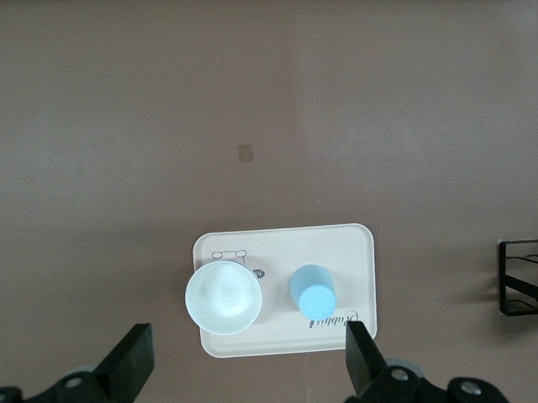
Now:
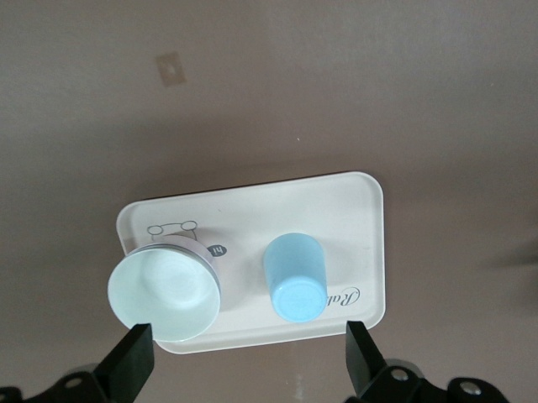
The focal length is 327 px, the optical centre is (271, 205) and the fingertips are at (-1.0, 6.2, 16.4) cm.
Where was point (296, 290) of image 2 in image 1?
[315, 293]
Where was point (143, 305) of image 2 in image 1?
[202, 308]
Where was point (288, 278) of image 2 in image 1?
[310, 286]
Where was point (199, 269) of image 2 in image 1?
[246, 284]
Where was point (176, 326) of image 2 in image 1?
[225, 323]
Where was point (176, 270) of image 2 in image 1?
[228, 285]
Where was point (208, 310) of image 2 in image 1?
[248, 315]
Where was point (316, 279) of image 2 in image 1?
[329, 287]
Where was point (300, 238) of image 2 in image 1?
[317, 267]
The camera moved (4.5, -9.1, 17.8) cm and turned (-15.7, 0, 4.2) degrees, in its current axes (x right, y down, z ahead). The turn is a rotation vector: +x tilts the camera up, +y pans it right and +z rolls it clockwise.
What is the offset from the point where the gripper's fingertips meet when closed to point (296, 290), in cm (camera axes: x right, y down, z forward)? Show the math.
Match in image 1: (315, 293)
Lens distortion: small
Without the rotation = (315, 293) rotated by (15.7, 0, -4.2) degrees = (316, 198)
Disparity in y = 198 − 290 = -92 px
Pixels from centre = 198 − 205 = -7 px
Depth = (focal length × move down − pixels from centre × move ahead) ÷ disparity = (327 × (-9.1) − (-7) × 17.8) ÷ (-92) = (-2975.7 − (-124.6)) ÷ (-92) = -2851.1 ÷ (-92) = 31.0 cm
Right of the camera = (x − centre x) × depth ÷ focal length = (296 − 271) × 31.0 ÷ 327 = 2.4 cm
Down from the camera = (y − centre y) × depth ÷ focal length = (290 − 205) × 31.0 ÷ 327 = 8.1 cm
Offset = (right, down, depth) − fingertips = (2.4, 8.1, 31.0) − (-1.0, 6.2, 16.4) = (3.4, 1.9, 14.6) cm
Is that point where the fingertips would close? no
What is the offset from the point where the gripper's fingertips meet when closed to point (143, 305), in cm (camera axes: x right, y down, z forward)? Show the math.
Match in image 1: (202, 308)
Lens distortion: small
Without the rotation = (202, 308) rotated by (15.7, 0, -4.2) degrees = (209, 220)
Disparity in y = 220 − 305 = -85 px
Pixels from centre = 220 − 205 = 15 px
Depth = (focal length × move down − pixels from centre × move ahead) ÷ disparity = (327 × (-9.1) − 15 × 17.8) ÷ (-85) = (-2975.7 − 267) ÷ (-85) = -3242.7 ÷ (-85) = 38.1 cm
Right of the camera ≈ -15.1 cm
Down from the camera ≈ 11.8 cm
Offset = (right, down, depth) − fingertips = (-15.1, 11.8, 38.1) − (-1.0, 6.2, 16.4) = (-14.1, 5.6, 21.7) cm
Is that point where the fingertips would close? no
